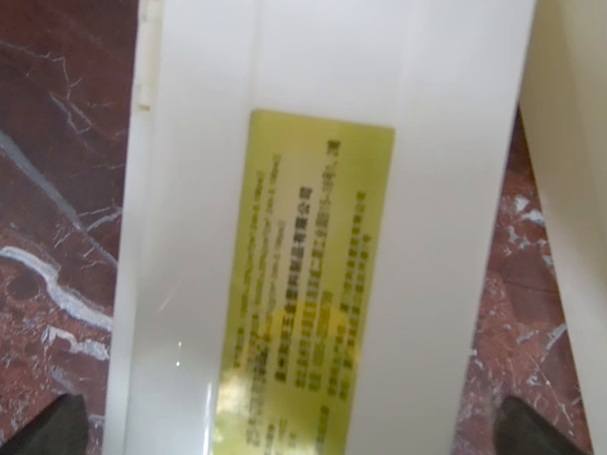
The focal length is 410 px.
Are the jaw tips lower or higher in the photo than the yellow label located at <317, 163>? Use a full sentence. The jaw tips are lower in the photo.
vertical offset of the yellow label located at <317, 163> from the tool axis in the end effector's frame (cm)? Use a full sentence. The TCP, moving up or down in gripper coordinates to center on the yellow label located at <317, 163>, needs to go 5.2 cm up.
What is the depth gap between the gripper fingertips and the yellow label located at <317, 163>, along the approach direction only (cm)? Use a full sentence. Moving straight along its axis, the tool tip reaches the level of the yellow label located at <317, 163> after 1.6 cm.
